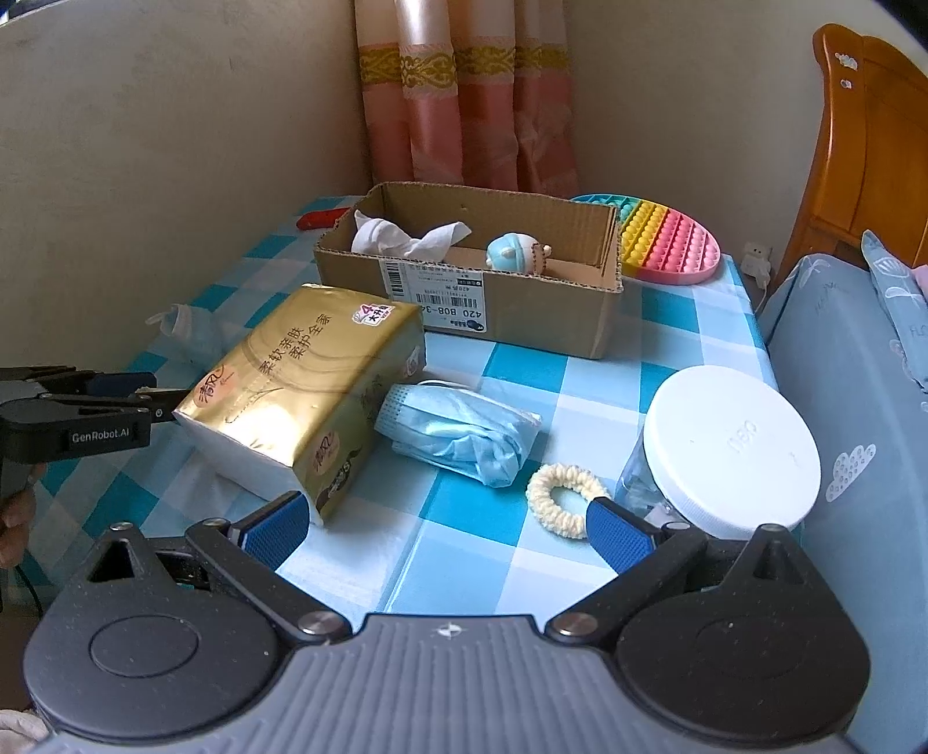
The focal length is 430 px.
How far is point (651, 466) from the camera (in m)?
0.17
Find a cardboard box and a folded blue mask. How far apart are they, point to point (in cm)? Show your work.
Cardboard box: pixel (522, 314), depth ≈ 28.8 cm
Folded blue mask: pixel (459, 435), depth ≈ 22.4 cm
Offset in the image plane ≈ 8.9 cm
Depth offset = 28.8 - 22.4 = 6.4 cm
Straight-line distance = sqrt(offset in the image plane^2 + depth offset^2) = sqrt(8.9^2 + 6.4^2) = 11.0 cm
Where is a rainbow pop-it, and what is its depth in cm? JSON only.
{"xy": [667, 238], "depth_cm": 41.4}
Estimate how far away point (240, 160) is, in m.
0.40
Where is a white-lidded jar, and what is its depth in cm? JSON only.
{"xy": [731, 435], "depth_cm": 16.6}
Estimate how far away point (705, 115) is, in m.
0.74
